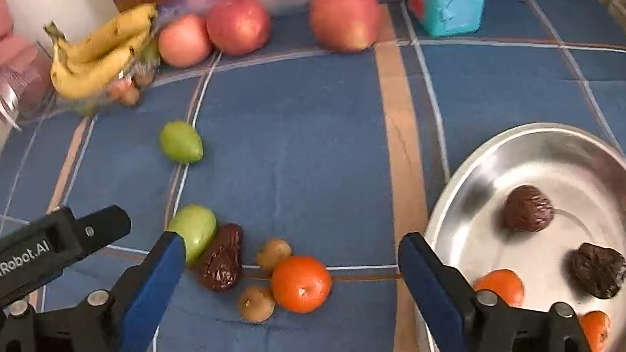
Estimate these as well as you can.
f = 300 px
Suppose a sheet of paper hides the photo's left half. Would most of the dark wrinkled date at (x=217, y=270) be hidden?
yes

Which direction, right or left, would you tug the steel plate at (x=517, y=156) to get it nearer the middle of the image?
left

